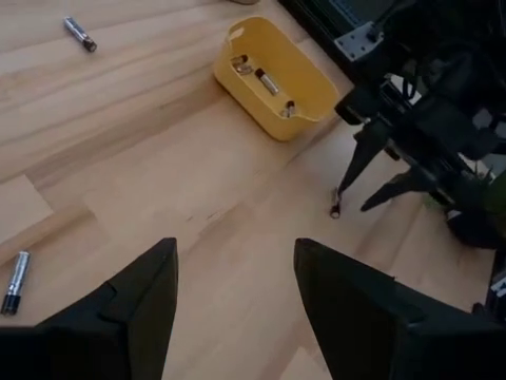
How much do I need to move up or down, in my own frame, to center the gripper on the yellow tray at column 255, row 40? [centimeters] up by 9.2
Checking alignment with the yellow tray: does the arm go left or right? right
From the tips of the fingers, how far is it to the small battery at column 11, row 300? [centimeters] 19.4
